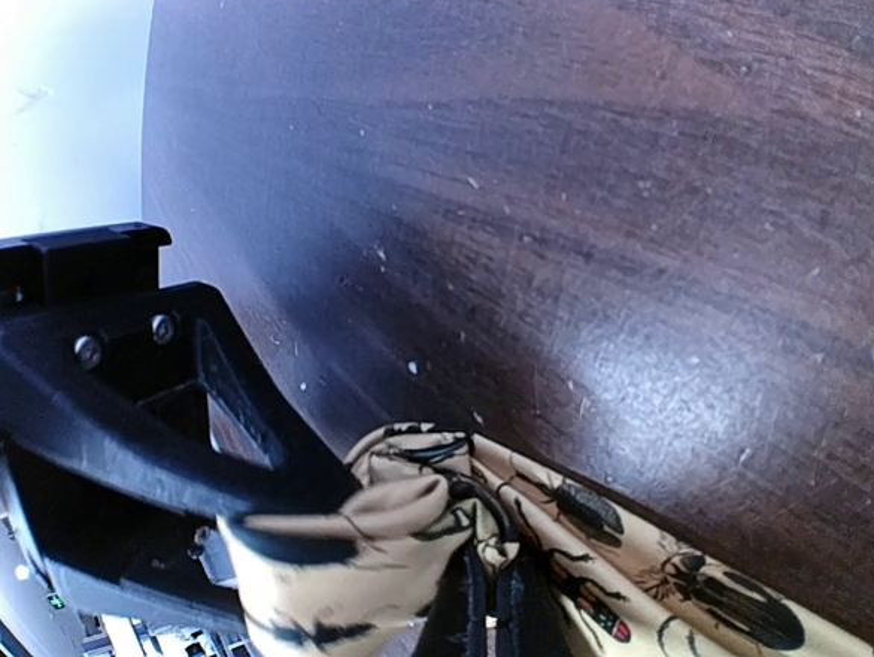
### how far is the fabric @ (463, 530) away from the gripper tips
Distance is 0.014 metres.

